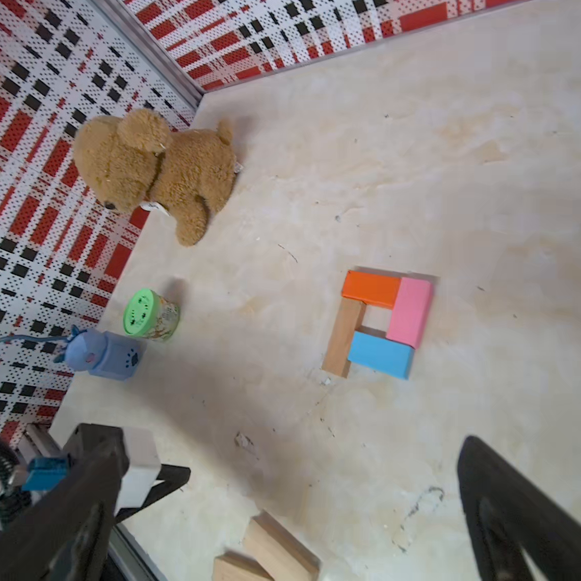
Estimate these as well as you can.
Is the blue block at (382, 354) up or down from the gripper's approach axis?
down
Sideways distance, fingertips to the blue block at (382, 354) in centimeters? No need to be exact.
right by 9 centimeters
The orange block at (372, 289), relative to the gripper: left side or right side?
right
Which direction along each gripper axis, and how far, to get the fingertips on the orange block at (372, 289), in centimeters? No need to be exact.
right by 9 centimeters, then down by 9 centimeters, then forward by 25 centimeters
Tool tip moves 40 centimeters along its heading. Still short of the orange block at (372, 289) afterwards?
no
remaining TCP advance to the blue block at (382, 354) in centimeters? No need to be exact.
20 centimeters
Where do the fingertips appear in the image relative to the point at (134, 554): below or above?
above
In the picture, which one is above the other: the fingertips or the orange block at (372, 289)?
the orange block at (372, 289)
